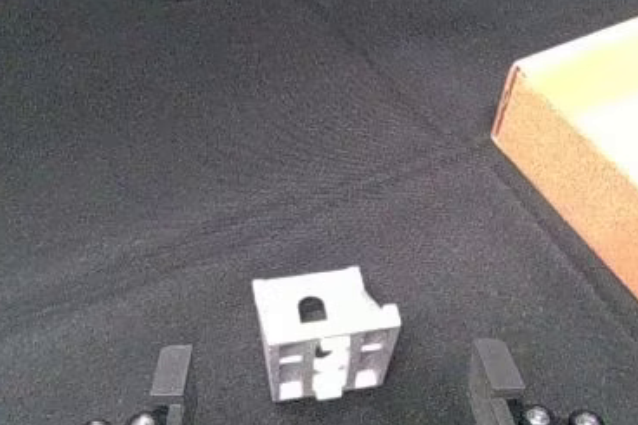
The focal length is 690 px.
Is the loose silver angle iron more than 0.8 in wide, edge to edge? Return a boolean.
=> True
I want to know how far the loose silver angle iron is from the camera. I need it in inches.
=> Approx. 6.8 in.
